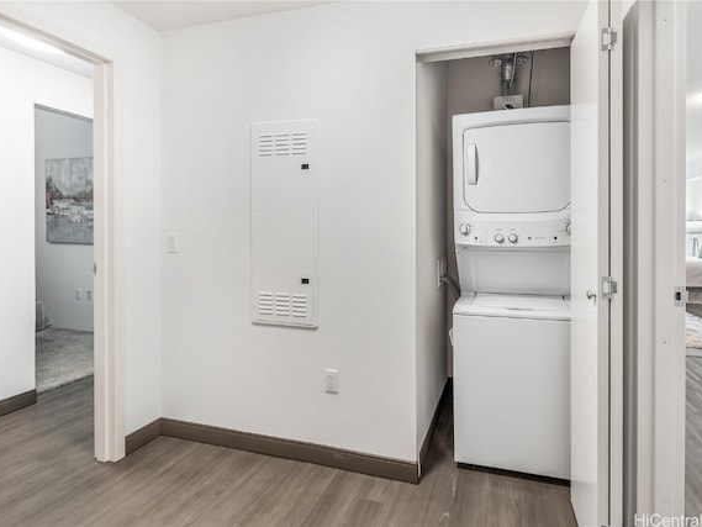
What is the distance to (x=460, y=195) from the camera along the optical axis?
2.69 m

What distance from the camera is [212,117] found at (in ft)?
8.75

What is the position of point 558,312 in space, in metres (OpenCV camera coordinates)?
(1.00, 0.24, 2.31)

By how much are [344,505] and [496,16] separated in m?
2.30

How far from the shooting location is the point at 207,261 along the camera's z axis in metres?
2.71

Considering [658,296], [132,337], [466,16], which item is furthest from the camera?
[132,337]

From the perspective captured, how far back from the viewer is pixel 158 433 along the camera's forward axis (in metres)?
2.80

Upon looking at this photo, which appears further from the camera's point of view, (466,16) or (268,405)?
(268,405)

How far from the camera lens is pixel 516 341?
2.33 meters

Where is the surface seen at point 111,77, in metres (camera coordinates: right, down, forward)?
(-1.24, -0.97, 2.44)

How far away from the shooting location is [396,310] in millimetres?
2353

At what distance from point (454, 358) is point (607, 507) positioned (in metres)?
0.94

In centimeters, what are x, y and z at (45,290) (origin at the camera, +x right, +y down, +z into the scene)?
(-354, 31, 541)

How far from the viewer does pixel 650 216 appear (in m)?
1.62

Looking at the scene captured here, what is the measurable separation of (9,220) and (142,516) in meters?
2.26

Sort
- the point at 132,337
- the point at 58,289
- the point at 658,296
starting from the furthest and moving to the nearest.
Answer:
the point at 58,289, the point at 132,337, the point at 658,296

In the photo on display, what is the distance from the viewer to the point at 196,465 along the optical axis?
2.47 meters

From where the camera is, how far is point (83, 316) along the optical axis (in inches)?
207

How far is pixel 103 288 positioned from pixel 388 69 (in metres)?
1.84

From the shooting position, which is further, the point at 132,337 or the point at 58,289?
the point at 58,289

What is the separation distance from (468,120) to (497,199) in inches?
18.5

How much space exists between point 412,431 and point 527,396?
0.58m
